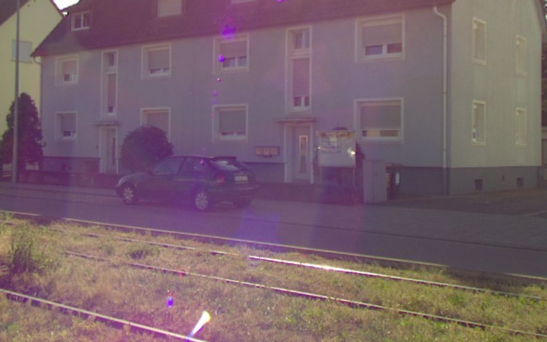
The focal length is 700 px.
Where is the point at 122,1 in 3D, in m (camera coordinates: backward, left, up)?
(-35.50, 7.86, 8.57)

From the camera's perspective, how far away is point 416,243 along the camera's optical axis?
12.6 meters

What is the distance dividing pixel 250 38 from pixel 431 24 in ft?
24.4

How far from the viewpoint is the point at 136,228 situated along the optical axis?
12998 millimetres

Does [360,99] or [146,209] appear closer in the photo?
[146,209]

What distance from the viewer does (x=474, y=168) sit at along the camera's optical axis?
24.9 m

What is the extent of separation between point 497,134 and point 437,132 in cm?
431

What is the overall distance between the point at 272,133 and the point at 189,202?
10489 mm

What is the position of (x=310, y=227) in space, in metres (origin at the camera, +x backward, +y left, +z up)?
(-14.76, -0.75, -1.12)

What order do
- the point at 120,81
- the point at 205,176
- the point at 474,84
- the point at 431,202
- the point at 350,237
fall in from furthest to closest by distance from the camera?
1. the point at 120,81
2. the point at 474,84
3. the point at 431,202
4. the point at 205,176
5. the point at 350,237

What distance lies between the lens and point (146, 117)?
104 ft

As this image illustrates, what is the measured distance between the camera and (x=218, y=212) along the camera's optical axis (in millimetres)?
17063

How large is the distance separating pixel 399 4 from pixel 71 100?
709 inches

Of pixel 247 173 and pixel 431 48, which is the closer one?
pixel 247 173

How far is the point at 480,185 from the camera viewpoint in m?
25.8

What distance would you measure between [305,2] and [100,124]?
12.1 m

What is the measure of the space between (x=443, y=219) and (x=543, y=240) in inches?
115

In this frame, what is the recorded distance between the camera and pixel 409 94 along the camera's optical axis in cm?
2396

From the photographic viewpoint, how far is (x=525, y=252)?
1147 cm

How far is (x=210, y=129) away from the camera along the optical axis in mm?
29115

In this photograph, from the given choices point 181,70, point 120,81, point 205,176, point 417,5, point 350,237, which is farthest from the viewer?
point 120,81

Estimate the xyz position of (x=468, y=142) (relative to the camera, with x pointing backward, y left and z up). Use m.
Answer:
(-24.41, -6.48, 0.96)

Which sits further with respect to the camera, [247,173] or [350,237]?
[247,173]
